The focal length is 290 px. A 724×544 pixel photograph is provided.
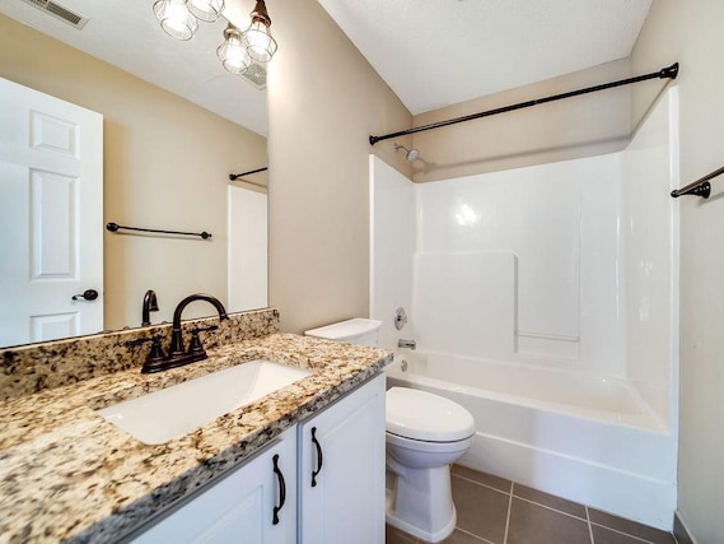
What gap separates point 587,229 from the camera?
6.26 feet

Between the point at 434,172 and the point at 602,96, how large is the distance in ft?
4.03

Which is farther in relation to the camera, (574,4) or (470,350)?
(470,350)

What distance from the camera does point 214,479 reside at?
505mm

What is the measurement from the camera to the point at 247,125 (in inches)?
47.7

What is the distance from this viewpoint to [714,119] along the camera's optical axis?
3.13 ft

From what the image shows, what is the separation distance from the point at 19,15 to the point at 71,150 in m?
0.29

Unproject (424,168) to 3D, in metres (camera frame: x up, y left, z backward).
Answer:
(0.93, -0.57, -2.56)

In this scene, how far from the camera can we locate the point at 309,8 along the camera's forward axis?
1.47 metres

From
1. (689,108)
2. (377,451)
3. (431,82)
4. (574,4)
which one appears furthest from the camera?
(431,82)

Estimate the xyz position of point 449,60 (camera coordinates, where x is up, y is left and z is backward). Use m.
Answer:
(1.41, -0.59, -1.88)

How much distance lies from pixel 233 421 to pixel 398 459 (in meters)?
0.99

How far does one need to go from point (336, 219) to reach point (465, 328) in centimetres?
140

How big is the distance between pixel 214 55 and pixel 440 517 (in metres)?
2.09

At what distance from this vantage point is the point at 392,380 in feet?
5.85

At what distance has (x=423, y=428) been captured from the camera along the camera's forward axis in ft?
3.94

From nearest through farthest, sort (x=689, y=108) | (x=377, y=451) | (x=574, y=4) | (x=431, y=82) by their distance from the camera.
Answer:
1. (x=377, y=451)
2. (x=689, y=108)
3. (x=574, y=4)
4. (x=431, y=82)

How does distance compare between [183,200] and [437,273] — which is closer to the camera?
[183,200]

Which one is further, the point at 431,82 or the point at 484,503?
the point at 431,82

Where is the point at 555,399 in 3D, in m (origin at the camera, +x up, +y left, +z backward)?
(-0.87, -1.33, -1.89)

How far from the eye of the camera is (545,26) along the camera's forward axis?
1.58 metres

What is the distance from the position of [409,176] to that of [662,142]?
1.61 m

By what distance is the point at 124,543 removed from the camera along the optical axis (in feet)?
1.29
